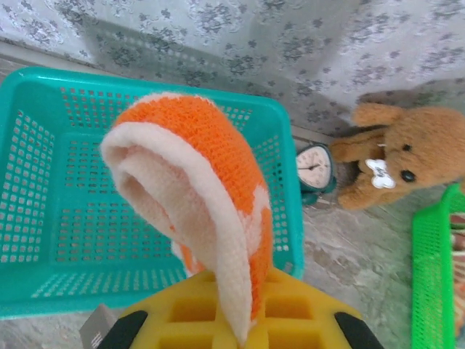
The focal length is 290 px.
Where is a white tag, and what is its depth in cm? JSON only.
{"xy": [381, 179], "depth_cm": 45.7}
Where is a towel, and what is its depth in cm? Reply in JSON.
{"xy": [215, 214], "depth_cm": 6.0}
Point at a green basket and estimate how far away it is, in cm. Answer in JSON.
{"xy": [78, 251], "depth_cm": 37.4}
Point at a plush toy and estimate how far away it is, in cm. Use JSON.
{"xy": [410, 154], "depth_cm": 38.1}
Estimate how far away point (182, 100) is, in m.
0.069
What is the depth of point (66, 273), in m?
0.351
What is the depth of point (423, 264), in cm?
50.3
